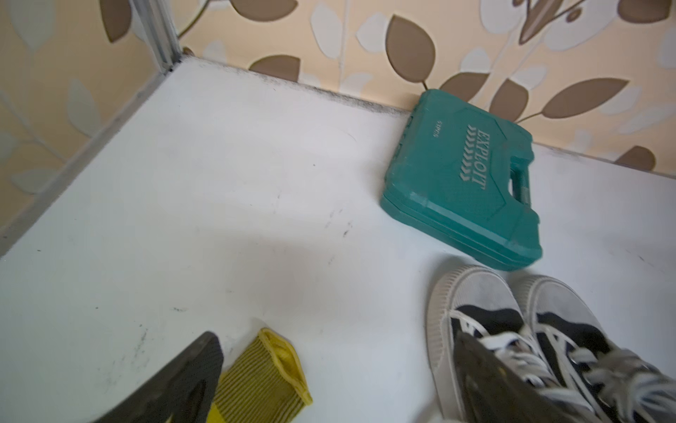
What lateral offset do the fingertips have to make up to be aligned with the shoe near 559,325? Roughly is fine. Close to 22 centimetres right.
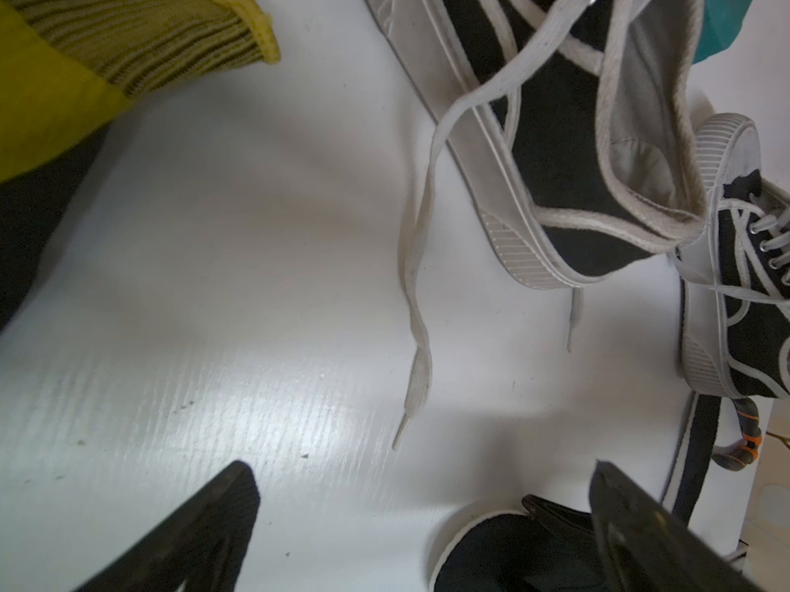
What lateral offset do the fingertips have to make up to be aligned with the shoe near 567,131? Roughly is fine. Close to 5 centimetres right.
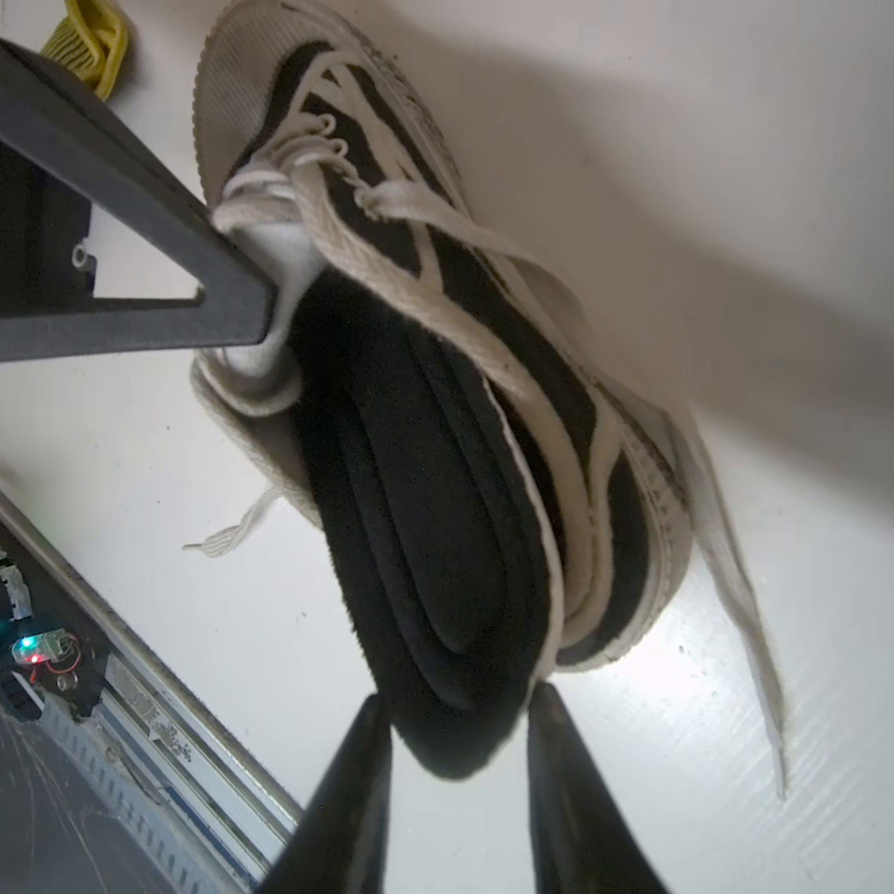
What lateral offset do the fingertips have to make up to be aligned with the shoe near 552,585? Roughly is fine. Close to 2 centimetres right.
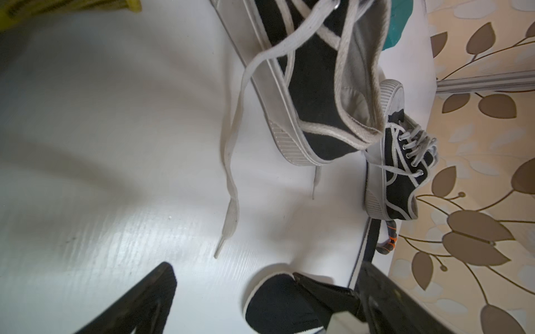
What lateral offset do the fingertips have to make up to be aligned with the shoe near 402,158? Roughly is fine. Close to 22 centimetres right.
